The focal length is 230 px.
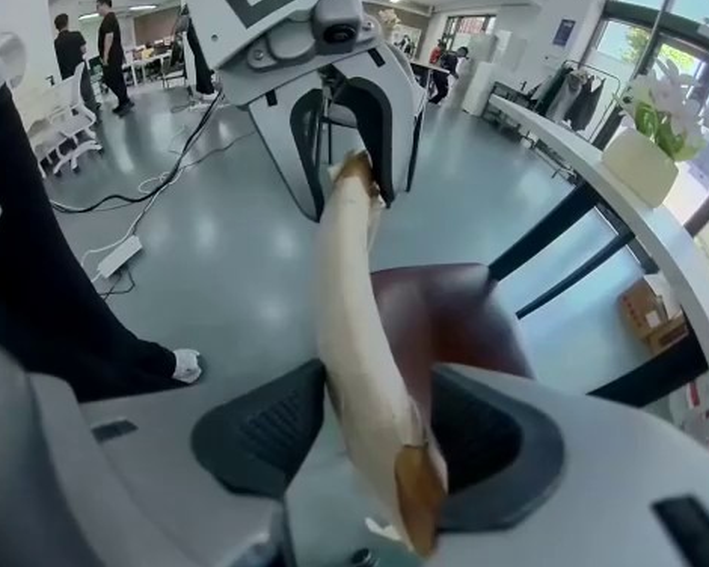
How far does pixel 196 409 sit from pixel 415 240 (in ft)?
3.867

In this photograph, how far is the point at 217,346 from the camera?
754 millimetres

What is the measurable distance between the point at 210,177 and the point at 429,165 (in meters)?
1.634

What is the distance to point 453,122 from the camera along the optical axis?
102.12 inches

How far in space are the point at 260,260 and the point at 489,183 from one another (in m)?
1.925

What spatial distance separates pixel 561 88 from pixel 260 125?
3.907 meters

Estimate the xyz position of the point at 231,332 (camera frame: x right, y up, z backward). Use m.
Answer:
(-0.445, -0.183, -0.788)

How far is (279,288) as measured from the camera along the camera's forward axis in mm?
904

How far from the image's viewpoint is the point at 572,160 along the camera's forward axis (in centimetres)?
17.0

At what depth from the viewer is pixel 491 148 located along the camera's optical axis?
7.375 ft

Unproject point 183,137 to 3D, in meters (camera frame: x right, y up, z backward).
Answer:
(-1.521, 1.187, -1.491)

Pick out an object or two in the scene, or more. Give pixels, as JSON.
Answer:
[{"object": "backrest", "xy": [355, 309]}, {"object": "seat", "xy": [445, 309]}]

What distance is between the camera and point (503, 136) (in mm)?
2748

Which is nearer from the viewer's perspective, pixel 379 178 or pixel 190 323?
pixel 379 178

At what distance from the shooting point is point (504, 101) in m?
0.273

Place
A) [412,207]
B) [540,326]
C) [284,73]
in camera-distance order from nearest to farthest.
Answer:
[284,73] < [540,326] < [412,207]

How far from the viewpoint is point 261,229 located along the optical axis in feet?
3.445

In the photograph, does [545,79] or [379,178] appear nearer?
[379,178]
